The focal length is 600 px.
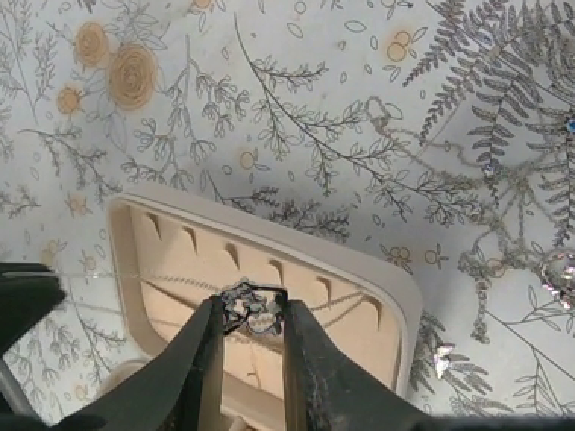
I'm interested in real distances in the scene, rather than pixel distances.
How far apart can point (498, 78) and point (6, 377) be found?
38.5cm

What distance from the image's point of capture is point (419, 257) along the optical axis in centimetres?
27.4

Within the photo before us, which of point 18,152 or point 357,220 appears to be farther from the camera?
point 18,152

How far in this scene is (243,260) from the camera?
272 millimetres

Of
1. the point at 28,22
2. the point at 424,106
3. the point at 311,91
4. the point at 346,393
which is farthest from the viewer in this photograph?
the point at 28,22

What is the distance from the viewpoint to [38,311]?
0.216 metres

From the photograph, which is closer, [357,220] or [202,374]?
[202,374]

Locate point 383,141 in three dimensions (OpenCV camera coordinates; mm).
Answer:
(44, -34, 280)

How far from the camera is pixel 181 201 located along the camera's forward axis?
10.66 inches

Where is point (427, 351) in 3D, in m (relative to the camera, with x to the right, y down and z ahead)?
(0.064, 0.063, 0.275)

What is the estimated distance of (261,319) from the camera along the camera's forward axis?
145 millimetres

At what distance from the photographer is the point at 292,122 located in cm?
30.2

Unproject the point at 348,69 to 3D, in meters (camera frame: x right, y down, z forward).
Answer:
(0.029, -0.069, 0.287)

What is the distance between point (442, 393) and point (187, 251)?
13.7 cm

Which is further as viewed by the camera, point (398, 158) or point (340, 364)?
point (398, 158)

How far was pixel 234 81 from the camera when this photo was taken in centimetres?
31.7

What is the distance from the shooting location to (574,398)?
0.807ft

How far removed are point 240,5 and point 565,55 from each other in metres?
0.159

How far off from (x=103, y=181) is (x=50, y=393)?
15.8 centimetres

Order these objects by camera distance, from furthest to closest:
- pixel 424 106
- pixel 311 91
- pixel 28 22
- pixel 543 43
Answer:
pixel 28 22
pixel 311 91
pixel 424 106
pixel 543 43

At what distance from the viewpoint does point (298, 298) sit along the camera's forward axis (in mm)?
265

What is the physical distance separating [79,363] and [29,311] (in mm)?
189

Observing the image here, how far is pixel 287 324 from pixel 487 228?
161 millimetres
